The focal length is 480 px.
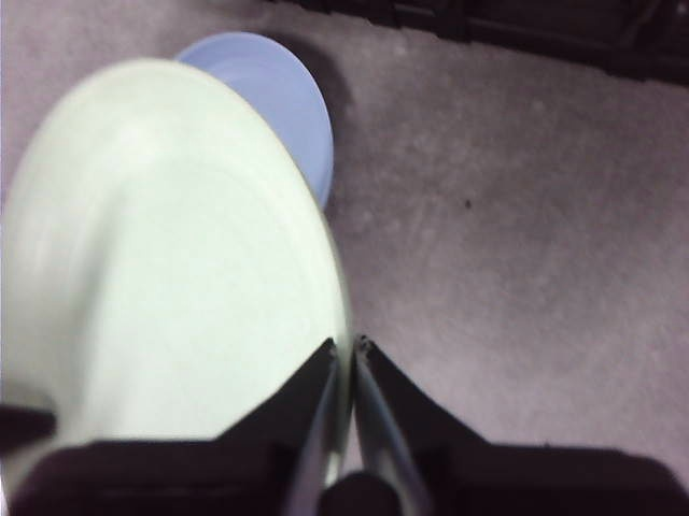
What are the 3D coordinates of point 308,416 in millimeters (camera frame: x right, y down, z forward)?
(-8, 29, 88)

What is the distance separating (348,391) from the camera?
12.2 cm

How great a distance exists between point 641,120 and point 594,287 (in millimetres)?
107

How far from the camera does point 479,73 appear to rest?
0.338m

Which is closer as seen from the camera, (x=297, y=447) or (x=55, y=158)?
(x=297, y=447)

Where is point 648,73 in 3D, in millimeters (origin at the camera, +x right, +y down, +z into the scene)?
(177, -110, 291)

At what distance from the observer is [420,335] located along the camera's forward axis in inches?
14.00

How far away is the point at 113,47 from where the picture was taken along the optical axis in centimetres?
47.6

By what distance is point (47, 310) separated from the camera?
201mm

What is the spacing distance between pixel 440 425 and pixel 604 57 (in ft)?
0.952

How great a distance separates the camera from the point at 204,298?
17.7 centimetres

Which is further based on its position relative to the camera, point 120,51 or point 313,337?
point 120,51

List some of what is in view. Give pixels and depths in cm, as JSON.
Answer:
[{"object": "rack", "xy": [484, 20], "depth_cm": 31.7}]

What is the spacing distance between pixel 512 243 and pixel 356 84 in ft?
0.556

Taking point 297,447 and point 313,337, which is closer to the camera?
point 297,447

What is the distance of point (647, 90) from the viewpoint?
0.979ft

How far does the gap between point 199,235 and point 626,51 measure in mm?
262

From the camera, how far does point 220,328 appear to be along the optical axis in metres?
0.175
